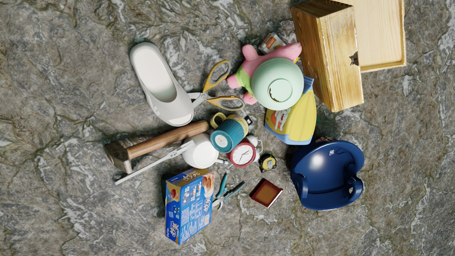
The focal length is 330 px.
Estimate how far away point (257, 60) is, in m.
0.91
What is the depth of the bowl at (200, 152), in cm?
101.2
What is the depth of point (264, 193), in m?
1.21
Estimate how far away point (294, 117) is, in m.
0.97
